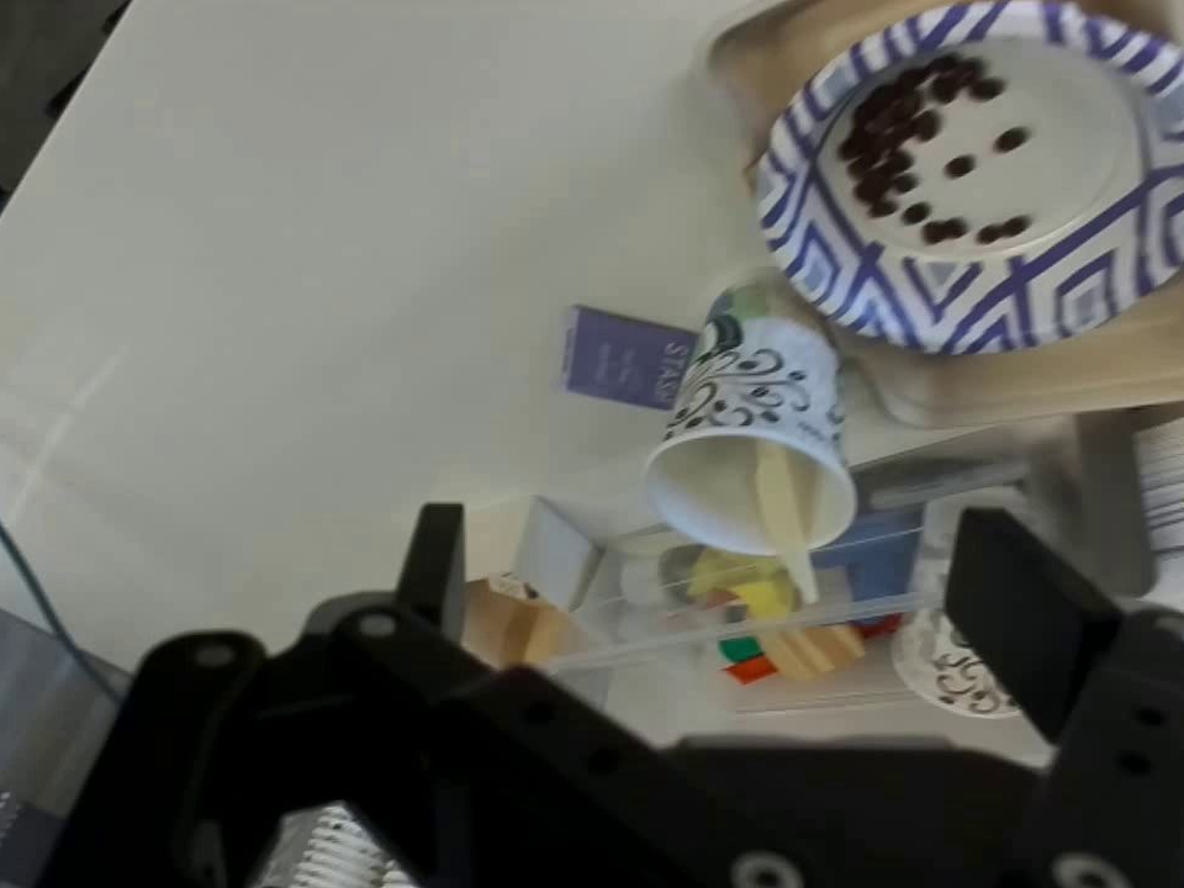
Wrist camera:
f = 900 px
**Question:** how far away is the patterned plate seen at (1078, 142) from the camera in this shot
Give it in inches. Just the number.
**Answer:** 12.6

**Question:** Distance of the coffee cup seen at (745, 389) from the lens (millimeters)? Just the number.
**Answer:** 368

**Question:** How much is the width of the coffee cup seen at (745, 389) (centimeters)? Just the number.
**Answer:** 7.9

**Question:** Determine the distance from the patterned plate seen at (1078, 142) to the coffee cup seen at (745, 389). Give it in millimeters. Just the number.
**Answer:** 144

